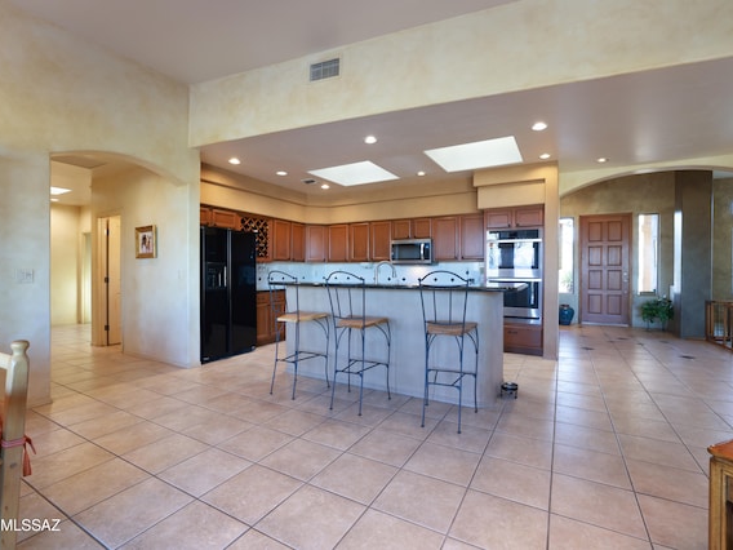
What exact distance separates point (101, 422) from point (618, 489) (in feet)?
11.9

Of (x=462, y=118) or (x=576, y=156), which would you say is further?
(x=576, y=156)

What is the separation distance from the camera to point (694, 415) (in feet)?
10.3

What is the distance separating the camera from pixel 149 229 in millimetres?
4908

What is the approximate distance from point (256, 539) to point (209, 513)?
338 millimetres

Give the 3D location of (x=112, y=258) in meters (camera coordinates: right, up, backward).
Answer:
(-4.18, 0.27, -5.98)

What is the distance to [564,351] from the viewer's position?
18.3ft

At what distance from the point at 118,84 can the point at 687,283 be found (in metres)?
8.93

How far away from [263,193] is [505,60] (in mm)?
4277

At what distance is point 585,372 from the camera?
14.6 ft

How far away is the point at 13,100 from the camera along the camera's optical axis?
3056 millimetres

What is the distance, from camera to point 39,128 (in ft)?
10.5

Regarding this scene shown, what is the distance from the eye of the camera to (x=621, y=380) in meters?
4.13

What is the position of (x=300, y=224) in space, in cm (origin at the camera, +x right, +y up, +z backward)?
(-130, 99, -711)

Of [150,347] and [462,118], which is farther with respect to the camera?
[150,347]

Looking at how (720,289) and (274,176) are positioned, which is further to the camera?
(720,289)

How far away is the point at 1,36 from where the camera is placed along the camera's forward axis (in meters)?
2.99

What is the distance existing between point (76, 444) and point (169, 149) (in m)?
3.16

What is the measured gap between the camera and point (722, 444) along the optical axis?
3.99ft

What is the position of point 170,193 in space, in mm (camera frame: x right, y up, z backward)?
(-2519, 1054, -4675)

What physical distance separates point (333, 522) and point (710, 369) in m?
5.14

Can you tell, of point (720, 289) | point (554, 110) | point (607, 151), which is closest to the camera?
point (554, 110)

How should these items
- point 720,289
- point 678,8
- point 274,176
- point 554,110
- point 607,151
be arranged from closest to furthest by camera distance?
point 678,8, point 554,110, point 607,151, point 274,176, point 720,289
